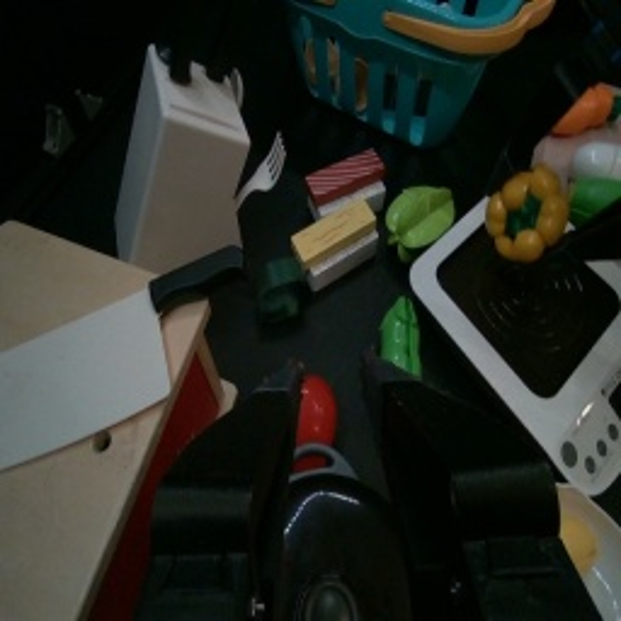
Measured point to point, the red toy at [311, 416] and the spot at [44, 454] are 16.8 centimetres apart.
The scene depth at the red toy at [311, 416] is 29.1 centimetres.
Measured from the camera, the spot at [158, 297] is 21.5 centimetres away.
The spot at [44, 454] is at a depth of 18.8 centimetres.
